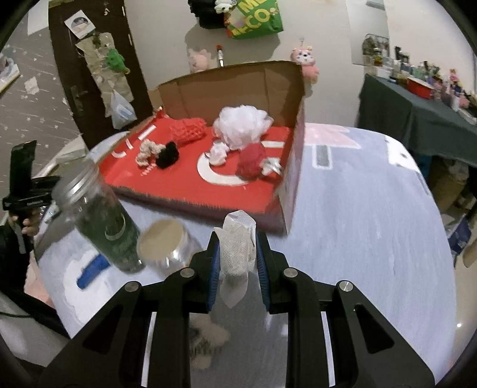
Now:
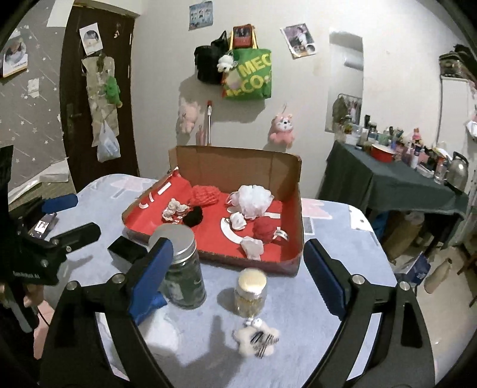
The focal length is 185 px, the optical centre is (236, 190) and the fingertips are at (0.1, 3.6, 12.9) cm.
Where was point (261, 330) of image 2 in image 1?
[195, 327]
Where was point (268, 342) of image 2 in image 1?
[199, 352]
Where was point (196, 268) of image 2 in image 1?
[101, 215]
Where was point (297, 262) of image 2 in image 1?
[276, 210]
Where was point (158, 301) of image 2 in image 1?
[99, 261]
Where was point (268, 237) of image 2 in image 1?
[251, 170]
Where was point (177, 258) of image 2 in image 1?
[72, 198]
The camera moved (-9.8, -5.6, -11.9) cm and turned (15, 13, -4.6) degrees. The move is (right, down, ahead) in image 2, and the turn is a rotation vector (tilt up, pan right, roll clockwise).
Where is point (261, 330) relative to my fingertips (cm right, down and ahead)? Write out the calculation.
In image 1: (195, 327)
Lens distortion: too large to triangulate
Estimated depth ≈ 19.6 cm
Right of the camera ≈ 3.3 cm
Down from the camera ≈ 19.0 cm
Offset = (right, down, depth) - fingertips = (3.3, 19.0, 19.6) - (0.1, 3.6, 12.9) = (3.2, 15.4, 6.7) cm
Between the fingers? no
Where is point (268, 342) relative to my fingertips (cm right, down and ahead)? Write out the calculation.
In image 1: (199, 352)
Lens distortion: too large to triangulate
Estimated depth ≈ 17.7 cm
Right of the camera ≈ 4.2 cm
Down from the camera ≈ 19.7 cm
Offset = (right, down, depth) - fingertips = (4.2, 19.7, 17.7) - (0.1, 3.6, 12.9) = (4.1, 16.1, 4.8) cm
Between the fingers? no
